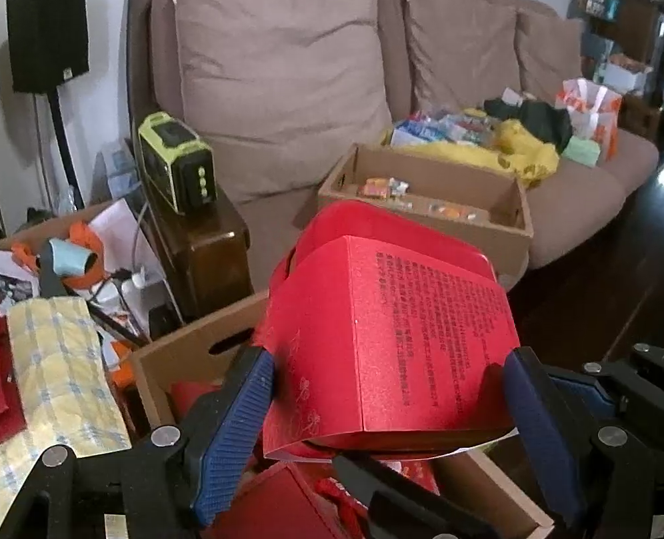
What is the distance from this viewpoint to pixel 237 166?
787 mm

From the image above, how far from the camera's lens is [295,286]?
122mm

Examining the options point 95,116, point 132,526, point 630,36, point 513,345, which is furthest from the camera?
point 630,36

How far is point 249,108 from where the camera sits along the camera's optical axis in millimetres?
765

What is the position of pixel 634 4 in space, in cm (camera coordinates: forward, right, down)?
(166.2, 186.1, -168.5)

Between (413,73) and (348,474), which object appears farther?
(413,73)

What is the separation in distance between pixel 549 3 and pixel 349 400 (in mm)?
2441

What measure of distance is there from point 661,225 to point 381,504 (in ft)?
7.361

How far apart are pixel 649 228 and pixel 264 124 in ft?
6.097

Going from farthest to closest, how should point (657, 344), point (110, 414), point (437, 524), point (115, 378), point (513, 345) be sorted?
point (657, 344), point (115, 378), point (110, 414), point (513, 345), point (437, 524)

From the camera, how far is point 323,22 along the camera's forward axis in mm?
827

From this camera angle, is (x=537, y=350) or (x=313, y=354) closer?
(x=313, y=354)

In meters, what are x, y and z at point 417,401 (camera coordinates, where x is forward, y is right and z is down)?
(0.097, 0.020, 0.033)

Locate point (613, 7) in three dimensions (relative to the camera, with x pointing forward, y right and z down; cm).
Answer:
(166.3, 164.3, -158.6)

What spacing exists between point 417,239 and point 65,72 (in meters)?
0.895

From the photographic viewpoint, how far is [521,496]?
0.281m

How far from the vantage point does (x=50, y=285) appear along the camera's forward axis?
57.4 centimetres

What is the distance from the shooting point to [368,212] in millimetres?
128

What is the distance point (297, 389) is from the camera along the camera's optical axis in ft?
0.346

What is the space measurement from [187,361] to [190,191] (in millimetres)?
200

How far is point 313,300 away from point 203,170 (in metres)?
0.404

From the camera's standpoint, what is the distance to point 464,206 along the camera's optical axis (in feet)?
2.728

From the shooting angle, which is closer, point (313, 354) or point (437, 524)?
point (437, 524)
